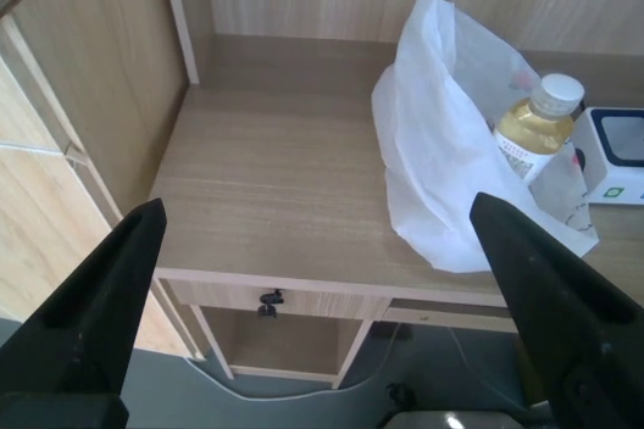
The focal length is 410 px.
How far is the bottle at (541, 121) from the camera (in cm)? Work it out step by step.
Actual span ≈ 5.6 cm
Edges: (521, 101), (563, 143)
Span in the image = √((563 - 521)² + (143 - 101)²) = 59 px
Distance from the camera = focal length · actual span / span in the image = 410 · 5.6 / 59 = 38.9 cm
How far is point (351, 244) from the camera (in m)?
0.464
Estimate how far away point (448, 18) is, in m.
0.446
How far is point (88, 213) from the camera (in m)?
0.487
